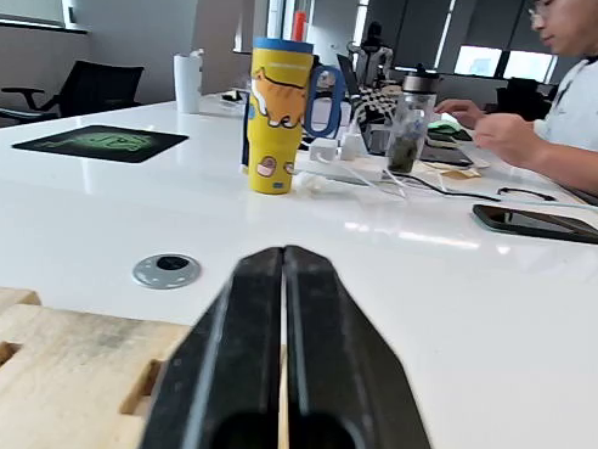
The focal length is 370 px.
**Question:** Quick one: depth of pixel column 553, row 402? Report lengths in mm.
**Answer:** 242 millimeters

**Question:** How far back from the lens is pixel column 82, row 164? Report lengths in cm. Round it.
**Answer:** 60 centimeters

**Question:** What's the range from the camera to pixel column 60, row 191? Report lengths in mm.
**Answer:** 477 millimeters

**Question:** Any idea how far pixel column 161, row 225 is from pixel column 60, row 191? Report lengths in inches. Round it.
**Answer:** 7 inches

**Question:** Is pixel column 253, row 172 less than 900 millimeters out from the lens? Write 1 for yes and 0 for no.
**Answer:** 1

